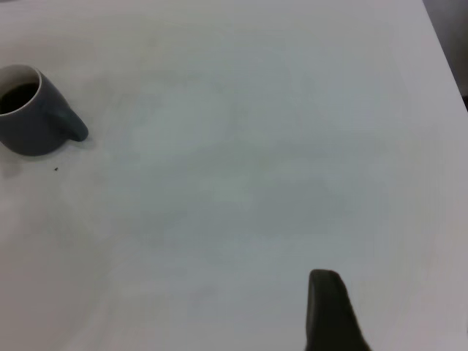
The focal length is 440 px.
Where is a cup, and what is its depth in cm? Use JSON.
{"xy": [29, 117], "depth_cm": 51.5}
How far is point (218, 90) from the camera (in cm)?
60.8
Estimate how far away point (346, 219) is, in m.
0.50
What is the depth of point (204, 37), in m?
0.66
